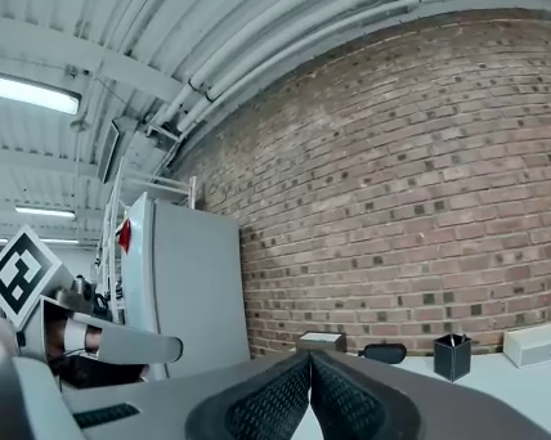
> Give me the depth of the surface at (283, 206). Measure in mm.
The surface at (283, 206) sits about 1079mm away.
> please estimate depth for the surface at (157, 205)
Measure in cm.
I'd estimate 84.3cm.
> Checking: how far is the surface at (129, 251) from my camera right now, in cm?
It's about 88.5cm away.
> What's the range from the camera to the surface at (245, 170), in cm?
About 135.4cm.
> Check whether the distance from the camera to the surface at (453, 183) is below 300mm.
No
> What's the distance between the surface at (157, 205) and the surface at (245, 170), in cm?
Around 65.7cm, point to point.
